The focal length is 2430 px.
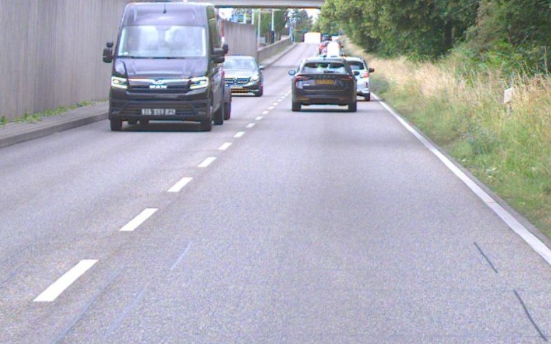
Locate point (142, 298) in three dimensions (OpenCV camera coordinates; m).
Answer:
(-0.83, 0.78, 15.31)

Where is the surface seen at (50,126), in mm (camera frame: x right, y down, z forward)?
(-4018, -812, 43586)

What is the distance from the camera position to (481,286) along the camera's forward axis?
16.1 m

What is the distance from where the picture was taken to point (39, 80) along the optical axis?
46263mm

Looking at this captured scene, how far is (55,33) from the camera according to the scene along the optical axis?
1898 inches

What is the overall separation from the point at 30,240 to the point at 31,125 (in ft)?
76.3

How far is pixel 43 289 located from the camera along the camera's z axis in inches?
619

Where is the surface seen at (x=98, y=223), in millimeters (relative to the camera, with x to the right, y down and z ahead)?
(-1569, 456, 21673)

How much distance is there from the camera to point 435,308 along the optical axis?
48.6 feet

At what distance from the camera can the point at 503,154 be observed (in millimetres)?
34569

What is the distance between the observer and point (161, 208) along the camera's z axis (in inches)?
941

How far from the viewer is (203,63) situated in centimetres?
4826

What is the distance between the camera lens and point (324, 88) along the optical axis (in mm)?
64761
